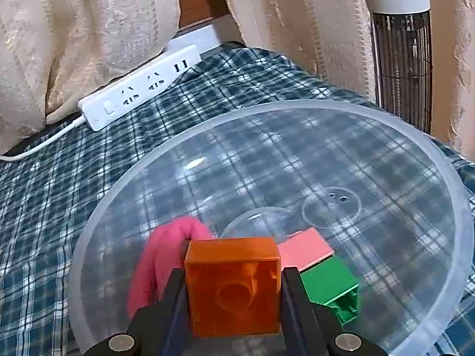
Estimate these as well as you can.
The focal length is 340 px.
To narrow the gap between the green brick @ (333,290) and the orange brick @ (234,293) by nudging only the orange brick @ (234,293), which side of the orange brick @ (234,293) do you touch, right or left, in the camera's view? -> left
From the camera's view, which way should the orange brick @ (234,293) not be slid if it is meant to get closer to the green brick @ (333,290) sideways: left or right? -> left
